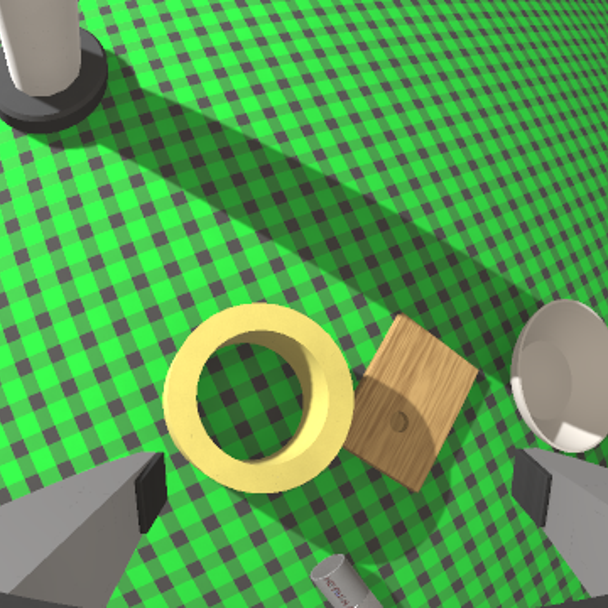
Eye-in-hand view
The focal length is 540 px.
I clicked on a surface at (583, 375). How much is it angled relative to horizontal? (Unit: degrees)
46

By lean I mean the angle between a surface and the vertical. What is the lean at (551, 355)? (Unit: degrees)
89

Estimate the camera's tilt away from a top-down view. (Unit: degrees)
22

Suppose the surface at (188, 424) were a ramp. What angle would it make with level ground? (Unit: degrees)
0

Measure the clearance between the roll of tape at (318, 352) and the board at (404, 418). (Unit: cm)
0.6

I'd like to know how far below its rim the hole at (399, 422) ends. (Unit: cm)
0.6

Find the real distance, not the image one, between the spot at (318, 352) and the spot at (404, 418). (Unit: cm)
9.8

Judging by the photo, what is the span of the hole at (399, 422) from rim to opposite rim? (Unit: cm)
1.5

